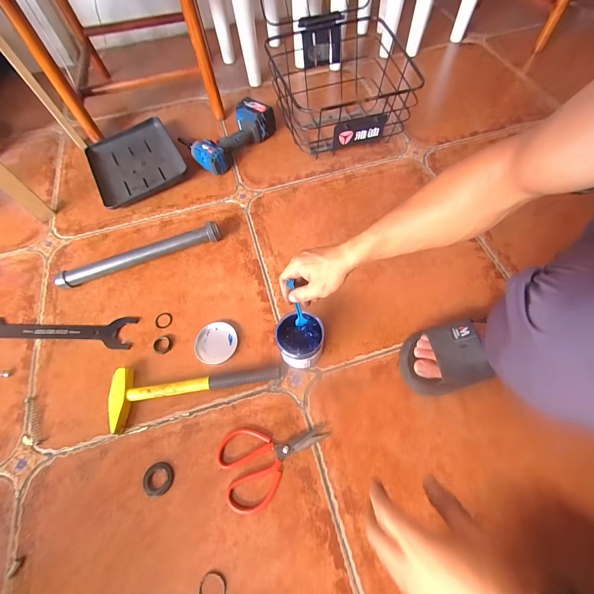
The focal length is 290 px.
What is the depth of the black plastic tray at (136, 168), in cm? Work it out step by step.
Endpoints: (95, 182), (176, 145)
Real span ≈ 25.2 cm
Span in pixels = √((176 - 95)² + (182 - 145)²) = 89 px
Depth = focal length × real span / span in pixels = 290 × 25.2 / 89 = 82.1 cm
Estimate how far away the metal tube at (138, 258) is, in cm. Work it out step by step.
Endpoints: (55, 284), (218, 229)
Real span ≈ 39.7 cm
Span in pixels = √((218 - 55)² + (284 - 229)²) = 172 px
Depth = focal length × real span / span in pixels = 290 × 39.7 / 172 = 66.9 cm
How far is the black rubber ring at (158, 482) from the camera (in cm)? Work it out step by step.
Endpoints: (158, 461), (158, 496)
Real span ≈ 5.9 cm
Span in pixels = 496 - 461 = 35 px
Depth = focal length × real span / span in pixels = 290 × 5.9 / 35 = 48.9 cm
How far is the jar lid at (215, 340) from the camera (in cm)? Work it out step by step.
Endpoints: (194, 343), (238, 343)
Real span ≈ 8.9 cm
Span in pixels = 238 - 194 = 44 px
Depth = focal length × real span / span in pixels = 290 × 8.9 / 44 = 58.7 cm
